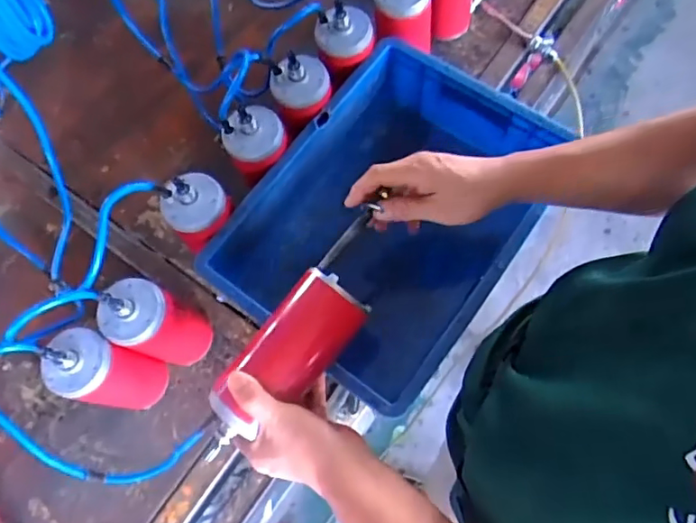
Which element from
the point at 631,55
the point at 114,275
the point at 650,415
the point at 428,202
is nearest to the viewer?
the point at 650,415

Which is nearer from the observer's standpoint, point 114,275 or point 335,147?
point 335,147

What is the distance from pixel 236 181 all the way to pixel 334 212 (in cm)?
23.1

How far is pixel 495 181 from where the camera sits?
0.54m

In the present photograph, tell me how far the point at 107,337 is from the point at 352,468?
307mm

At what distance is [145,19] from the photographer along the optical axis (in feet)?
3.33

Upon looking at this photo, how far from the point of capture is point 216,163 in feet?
3.01

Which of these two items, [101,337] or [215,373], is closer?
[101,337]

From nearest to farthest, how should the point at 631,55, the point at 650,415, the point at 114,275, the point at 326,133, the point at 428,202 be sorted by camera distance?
1. the point at 650,415
2. the point at 428,202
3. the point at 326,133
4. the point at 114,275
5. the point at 631,55

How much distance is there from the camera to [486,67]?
0.85 meters

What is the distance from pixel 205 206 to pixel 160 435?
1.047 ft

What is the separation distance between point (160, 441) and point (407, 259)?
0.42 meters

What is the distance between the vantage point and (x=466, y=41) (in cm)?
86.3

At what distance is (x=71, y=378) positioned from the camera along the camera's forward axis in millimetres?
584

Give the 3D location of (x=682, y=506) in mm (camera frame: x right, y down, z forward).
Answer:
(139, 102, 227)

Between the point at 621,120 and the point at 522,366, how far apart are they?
136.8 cm

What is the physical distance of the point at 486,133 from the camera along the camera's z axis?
0.73 m

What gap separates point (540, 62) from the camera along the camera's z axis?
835mm

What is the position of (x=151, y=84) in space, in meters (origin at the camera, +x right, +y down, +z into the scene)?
(-0.355, -0.320, 0.988)

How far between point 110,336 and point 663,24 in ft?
6.10

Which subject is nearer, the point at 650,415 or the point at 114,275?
the point at 650,415

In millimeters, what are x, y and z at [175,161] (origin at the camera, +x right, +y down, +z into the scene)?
(-283, -163, 897)

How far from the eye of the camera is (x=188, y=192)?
0.62 metres
